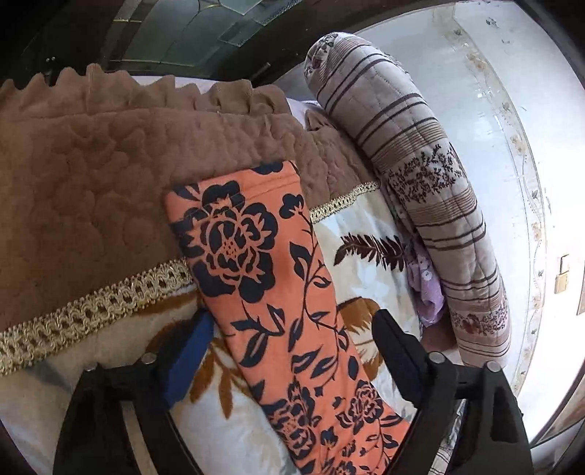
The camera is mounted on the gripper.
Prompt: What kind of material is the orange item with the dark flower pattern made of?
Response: Fabric

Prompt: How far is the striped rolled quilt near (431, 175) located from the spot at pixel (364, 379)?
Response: 10.4 inches

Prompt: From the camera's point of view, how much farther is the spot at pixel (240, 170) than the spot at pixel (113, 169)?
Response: 2.8 inches

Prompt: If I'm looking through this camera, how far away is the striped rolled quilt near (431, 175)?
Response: 9.4 inches

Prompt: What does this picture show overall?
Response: Two dark gripper fingers reach over a bed-like surface with patterned fabrics, including an orange floral cloth, a brown scalloped-edge piece with gold trim, and a striped roll.

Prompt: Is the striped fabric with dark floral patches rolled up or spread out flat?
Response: Rolled up

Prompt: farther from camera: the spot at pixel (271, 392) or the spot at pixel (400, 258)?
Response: the spot at pixel (400, 258)

